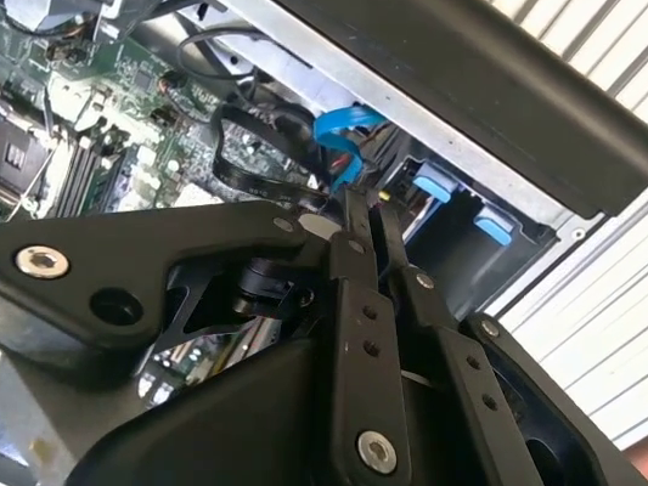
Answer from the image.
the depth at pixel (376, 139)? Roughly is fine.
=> Around 25 centimeters.
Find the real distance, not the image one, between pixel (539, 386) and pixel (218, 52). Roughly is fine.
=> Around 31 centimeters.
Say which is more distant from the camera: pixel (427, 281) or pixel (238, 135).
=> Pixel (238, 135).
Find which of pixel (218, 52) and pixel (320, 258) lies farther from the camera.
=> Pixel (218, 52).
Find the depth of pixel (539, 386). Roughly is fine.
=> Around 10 centimeters.
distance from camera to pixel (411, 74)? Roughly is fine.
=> Around 16 centimeters.
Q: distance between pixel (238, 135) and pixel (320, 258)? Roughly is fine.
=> Around 25 centimeters.
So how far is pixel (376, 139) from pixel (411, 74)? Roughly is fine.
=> Around 8 centimeters.
